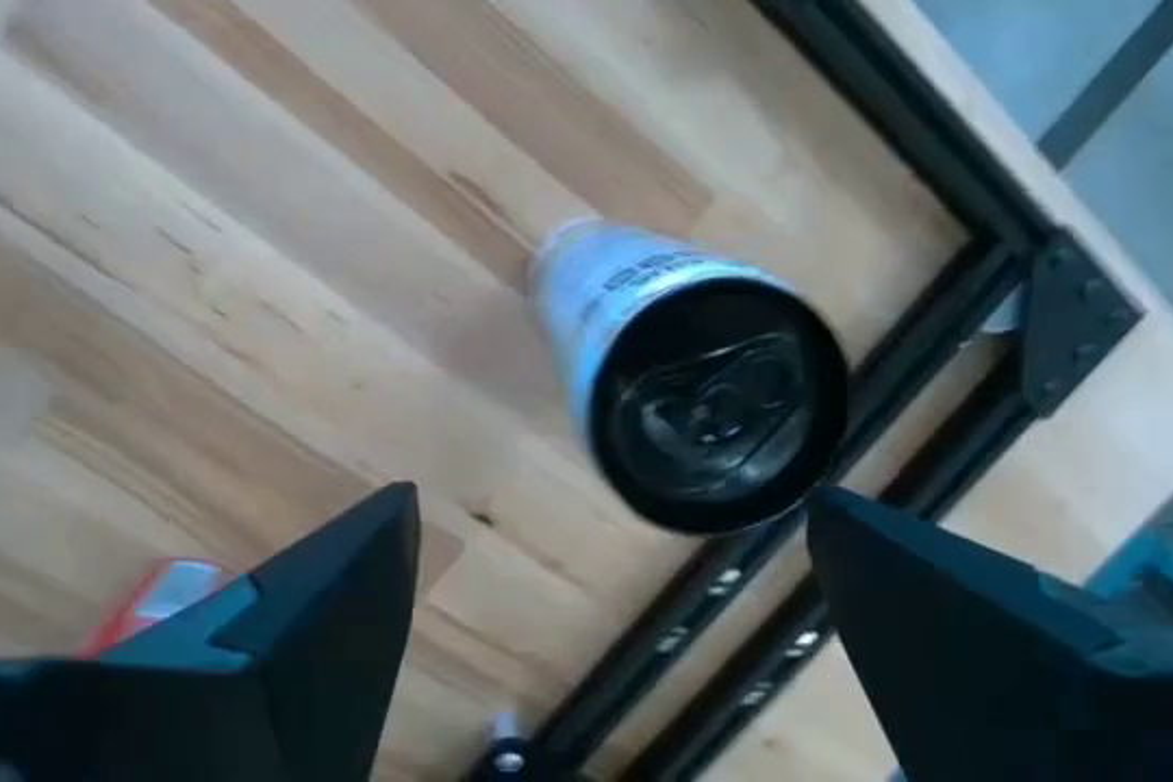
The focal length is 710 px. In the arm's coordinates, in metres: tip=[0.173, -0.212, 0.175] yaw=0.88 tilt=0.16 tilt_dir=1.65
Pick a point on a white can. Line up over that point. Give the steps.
White can: at (694, 392)
Spot straight below the gripper: (599, 447)
Offset right in the picture ≈ 0.019 m
Offset up in the picture ≈ 0.010 m
Picture right, in the arm's axes = (cos(yaw), sin(yaw)) = (cos(0.88), sin(0.88)) = (0.637, 0.771)
Picture up, in the arm's axes = (-sin(yaw), cos(yaw)) = (-0.771, 0.637)
Move = offset right × picture right + offset up × picture up = 0.019 × (0.637, 0.771) + 0.010 × (-0.771, 0.637) = (0.004, 0.021) m
New position = tip + move = (0.173, -0.212) + (0.004, 0.021) = (0.177, -0.191) m
Length of the move = √(0.004² + 0.021²) = 0.021 m
Lined up before moving (within 0.02 m)? 0.021 ≥ 0.02, so no
